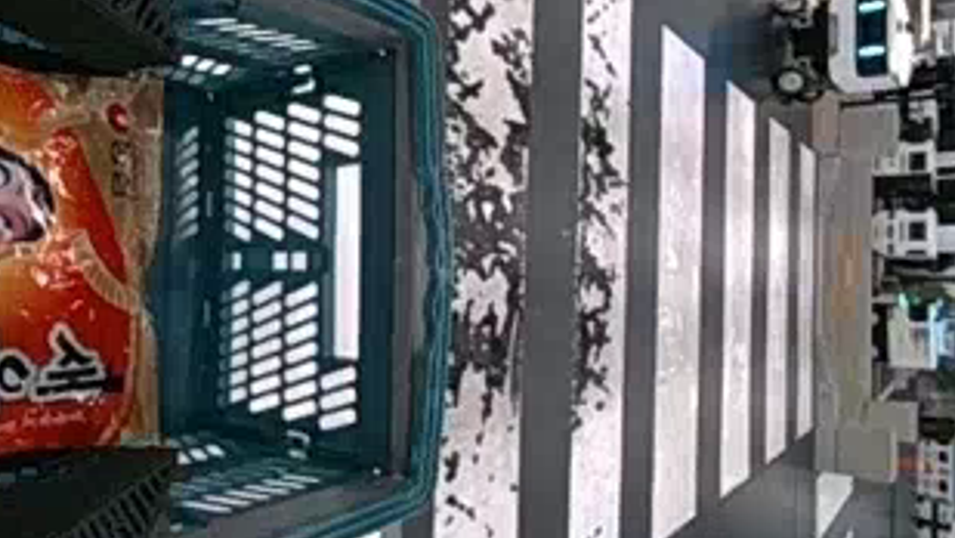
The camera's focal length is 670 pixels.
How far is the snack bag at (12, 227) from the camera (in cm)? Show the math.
True size ≈ 15.1 cm
Opposite edges: (11, 454), (13, 70)
Size in the image = √((13 − 11)² + (454 − 70)²) = 384 px
Distance = focal length × true size ÷ size in the image = 670 × 15.1 ÷ 384 = 26.3 cm
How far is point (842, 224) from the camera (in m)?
5.97
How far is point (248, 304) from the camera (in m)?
0.34
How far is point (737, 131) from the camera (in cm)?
375.3
